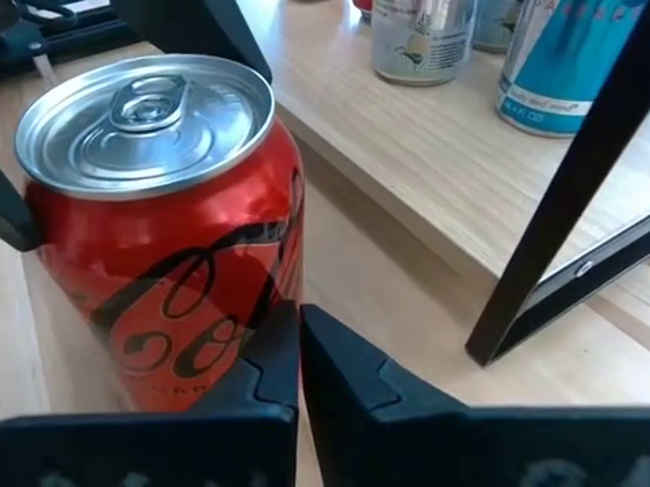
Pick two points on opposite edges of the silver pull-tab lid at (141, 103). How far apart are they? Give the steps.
Real size ≈ 1.7 cm
Edge pixels: (111, 106), (186, 101)
Size in the image = √((186 − 111)² + (106 − 101)²) = 75 px
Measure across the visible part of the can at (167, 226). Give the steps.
Real size ≈ 6.0 cm
Edge pixels: (53, 277), (301, 168)
Size in the image = √((301 − 53)² + (277 − 168)²) = 271 px
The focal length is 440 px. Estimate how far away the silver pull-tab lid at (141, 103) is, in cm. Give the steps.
Distance from the camera = focal length × real size ÷ size in the image = 440 × 1.7 ÷ 75 = 10.0 cm
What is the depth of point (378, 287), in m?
0.21
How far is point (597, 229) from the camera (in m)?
0.16
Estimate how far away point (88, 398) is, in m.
0.18
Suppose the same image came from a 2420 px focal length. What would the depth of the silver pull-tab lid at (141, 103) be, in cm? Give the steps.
Distance from the camera = focal length × real size ÷ size in the image = 2420 × 1.7 ÷ 75 = 54.9 cm
